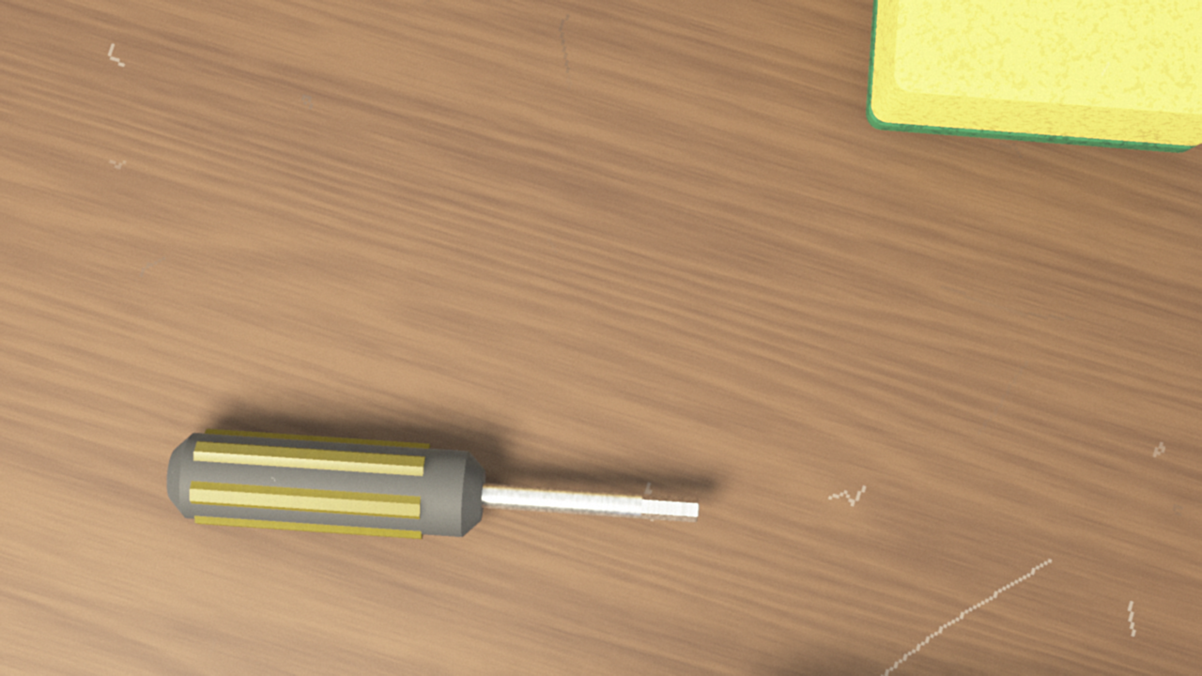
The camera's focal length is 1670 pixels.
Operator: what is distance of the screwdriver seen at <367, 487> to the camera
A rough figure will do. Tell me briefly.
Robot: Maybe 29 cm.
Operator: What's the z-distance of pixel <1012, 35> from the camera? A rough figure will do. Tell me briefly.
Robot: 27 cm.
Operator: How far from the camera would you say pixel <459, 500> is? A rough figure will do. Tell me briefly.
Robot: It's 29 cm away.
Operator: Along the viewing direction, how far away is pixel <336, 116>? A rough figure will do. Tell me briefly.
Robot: The camera is 31 cm from pixel <336, 116>.
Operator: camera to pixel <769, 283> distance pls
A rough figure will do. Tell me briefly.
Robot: 30 cm or so.
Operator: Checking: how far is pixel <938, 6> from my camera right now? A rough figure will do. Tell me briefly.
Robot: About 27 cm from the camera.
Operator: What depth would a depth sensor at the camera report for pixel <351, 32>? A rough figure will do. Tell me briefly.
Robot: Depth: 31 cm.
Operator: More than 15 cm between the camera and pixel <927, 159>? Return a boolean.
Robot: true
